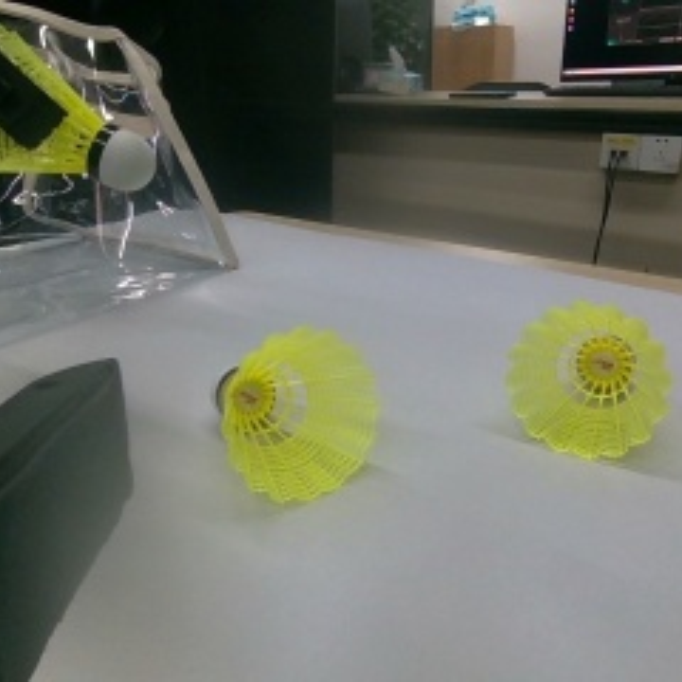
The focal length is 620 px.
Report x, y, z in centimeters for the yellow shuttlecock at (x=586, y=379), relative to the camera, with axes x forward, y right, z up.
(26.0, 9.5, -1.7)
